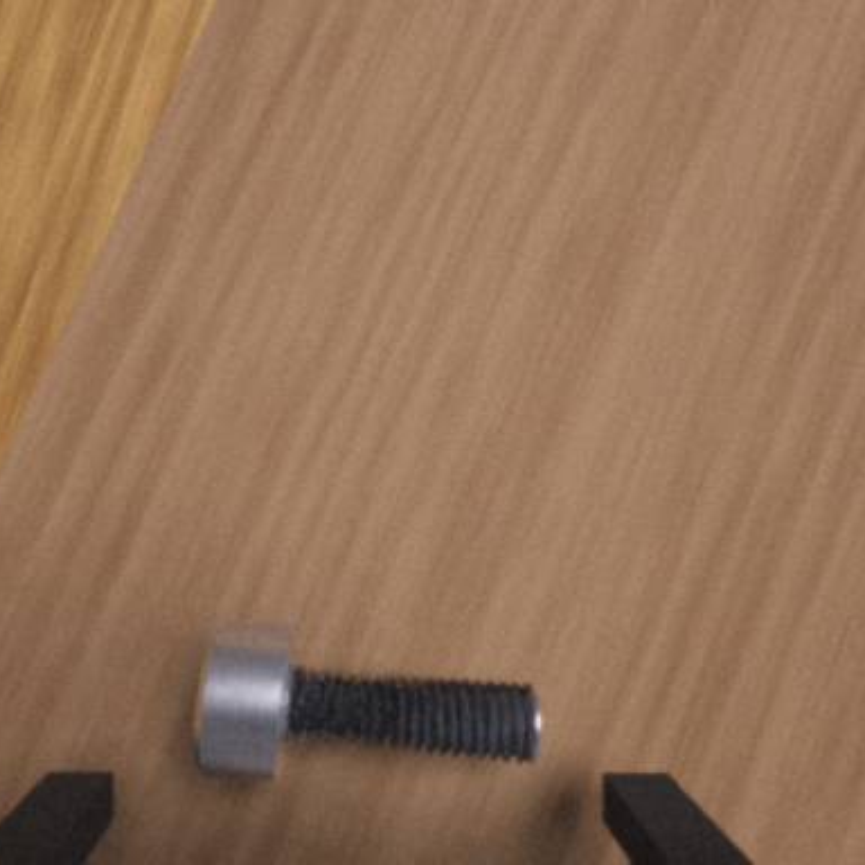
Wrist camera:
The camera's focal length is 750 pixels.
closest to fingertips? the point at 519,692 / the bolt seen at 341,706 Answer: the bolt seen at 341,706
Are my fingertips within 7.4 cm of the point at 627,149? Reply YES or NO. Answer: NO
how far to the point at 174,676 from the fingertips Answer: 5.0 cm
